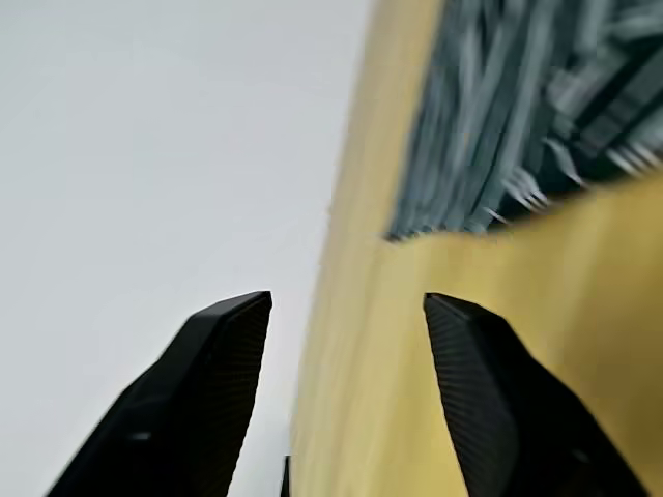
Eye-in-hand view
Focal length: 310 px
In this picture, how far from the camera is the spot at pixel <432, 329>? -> 96 mm
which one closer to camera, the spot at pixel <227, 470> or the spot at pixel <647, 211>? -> the spot at pixel <227, 470>
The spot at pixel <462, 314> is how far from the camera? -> 75 mm
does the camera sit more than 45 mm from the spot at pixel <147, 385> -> yes
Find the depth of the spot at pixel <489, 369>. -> 60 mm
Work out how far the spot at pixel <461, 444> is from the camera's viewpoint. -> 73 mm
